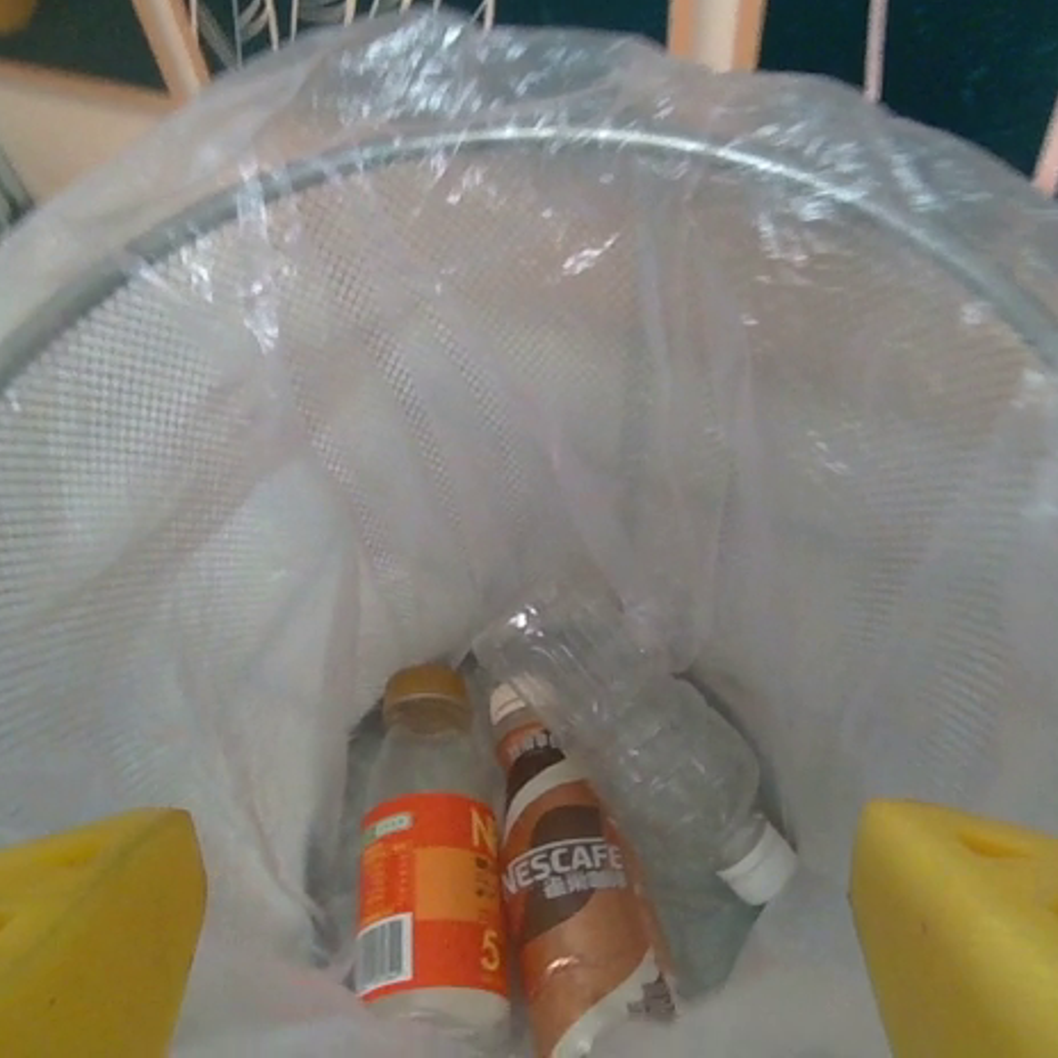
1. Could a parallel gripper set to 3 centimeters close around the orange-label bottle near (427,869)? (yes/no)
no
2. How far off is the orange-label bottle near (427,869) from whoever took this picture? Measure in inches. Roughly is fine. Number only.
14
